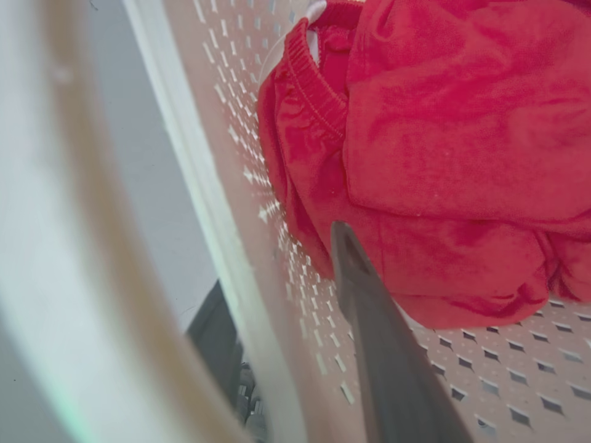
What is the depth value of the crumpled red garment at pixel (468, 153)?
192mm
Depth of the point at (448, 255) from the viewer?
213mm
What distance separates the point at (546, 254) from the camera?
208mm
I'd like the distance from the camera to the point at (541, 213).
185mm
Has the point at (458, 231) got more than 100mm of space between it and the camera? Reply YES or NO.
YES
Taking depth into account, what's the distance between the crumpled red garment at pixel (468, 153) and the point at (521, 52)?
80mm
